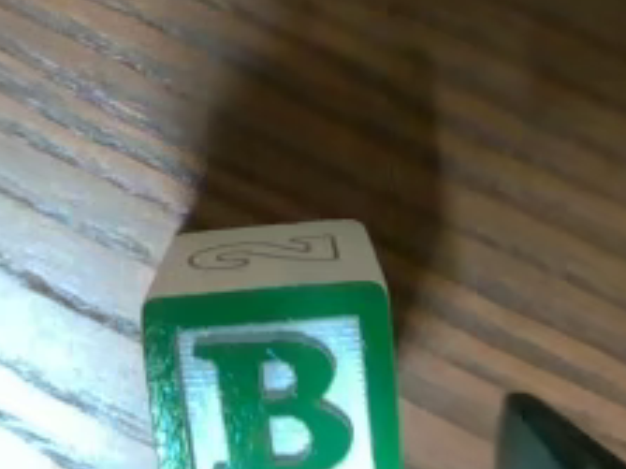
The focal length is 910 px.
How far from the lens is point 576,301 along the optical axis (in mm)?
145

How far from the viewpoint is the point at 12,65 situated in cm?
13.3

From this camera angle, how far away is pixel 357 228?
13.6 cm

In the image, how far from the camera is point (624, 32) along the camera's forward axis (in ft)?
0.442

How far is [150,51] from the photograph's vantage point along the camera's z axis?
0.133 m

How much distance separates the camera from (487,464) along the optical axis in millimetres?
152

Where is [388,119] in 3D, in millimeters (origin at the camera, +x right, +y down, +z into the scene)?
(11, -17, 137)

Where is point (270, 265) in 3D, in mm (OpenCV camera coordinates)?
(-6, 4, 119)

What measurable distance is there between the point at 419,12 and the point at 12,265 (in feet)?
0.242

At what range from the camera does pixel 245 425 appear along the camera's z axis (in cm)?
11.3

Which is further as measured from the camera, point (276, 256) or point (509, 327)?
point (509, 327)

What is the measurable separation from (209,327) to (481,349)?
53 mm

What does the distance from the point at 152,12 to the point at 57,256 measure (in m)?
0.041

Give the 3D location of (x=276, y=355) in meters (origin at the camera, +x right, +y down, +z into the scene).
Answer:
(-0.005, 0.014, 0.111)

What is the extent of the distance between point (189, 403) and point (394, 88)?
0.182 ft

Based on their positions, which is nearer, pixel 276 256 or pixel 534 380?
pixel 276 256

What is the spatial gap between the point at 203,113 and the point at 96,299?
0.112 feet

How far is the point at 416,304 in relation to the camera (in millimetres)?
145

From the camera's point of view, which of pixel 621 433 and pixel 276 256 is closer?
pixel 276 256

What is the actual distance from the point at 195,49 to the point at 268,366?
50 mm

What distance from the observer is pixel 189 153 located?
0.137 m
